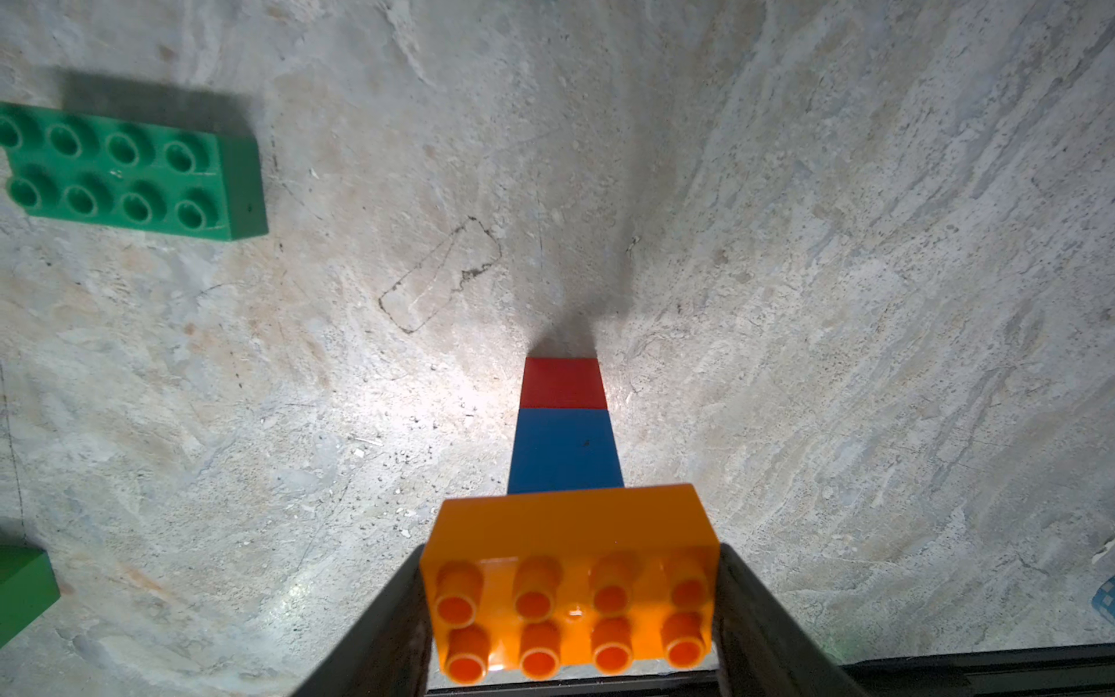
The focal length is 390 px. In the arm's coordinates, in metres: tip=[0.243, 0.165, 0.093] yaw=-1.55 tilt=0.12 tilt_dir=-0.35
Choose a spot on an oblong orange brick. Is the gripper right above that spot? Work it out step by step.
Oblong orange brick: at (569, 596)
Where the gripper would land: (570, 567)
Offset right in the image ~ -0.001 m
Offset up in the image ~ 0.005 m, ignoring height (the point only appears below the landing spot because of the viewpoint)
Image right, in the arm's axes = (cos(yaw), sin(yaw)) = (cos(-1.55), sin(-1.55)) = (0.021, -1.000)
Image up, in the arm's axes = (-sin(yaw), cos(yaw)) = (1.000, 0.021)
Move = offset right * image right + offset up * image up = -0.001 * (0.021, -1.000) + 0.005 * (1.000, 0.021) = (0.005, 0.001) m
New position = tip + move = (0.243, 0.165) + (0.005, 0.001) = (0.248, 0.166) m
Length of the move = sqrt(0.005**2 + 0.001**2) = 0.005 m
Lined up (within 0.02 m)? 0.005 < 0.02, so yes
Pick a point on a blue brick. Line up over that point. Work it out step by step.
Blue brick: at (567, 449)
Where the gripper would land: (570, 567)
Offset right in the image ~ 0.000 m
Offset up in the image ~ 0.008 m
Image right, in the arm's axes = (cos(yaw), sin(yaw)) = (cos(-1.55), sin(-1.55)) = (0.021, -1.000)
Image up, in the arm's axes = (-sin(yaw), cos(yaw)) = (1.000, 0.021)
Move = offset right * image right + offset up * image up = 0.000 * (0.021, -1.000) + 0.008 * (1.000, 0.021) = (0.008, 0.000) m
New position = tip + move = (0.243, 0.165) + (0.008, 0.000) = (0.251, 0.165) m
Length of the move = sqrt(0.008**2 + 0.000**2) = 0.008 m
Already lined up (within 0.02 m)? 0.008 < 0.02, so yes
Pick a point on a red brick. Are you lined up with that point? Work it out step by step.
Red brick: at (564, 384)
Where the gripper would land: (570, 567)
Offset right in the image ~ 0.000 m
Offset up in the image ~ 0.013 m
Image right, in the arm's axes = (cos(yaw), sin(yaw)) = (cos(-1.55), sin(-1.55)) = (0.021, -1.000)
Image up, in the arm's axes = (-sin(yaw), cos(yaw)) = (1.000, 0.021)
Move = offset right * image right + offset up * image up = 0.000 * (0.021, -1.000) + 0.013 * (1.000, 0.021) = (0.013, 0.000) m
New position = tip + move = (0.243, 0.165) + (0.013, 0.000) = (0.256, 0.165) m
Length of the move = sqrt(0.013**2 + 0.000**2) = 0.013 m
Lined up (within 0.02 m)? 0.013 < 0.02, so yes
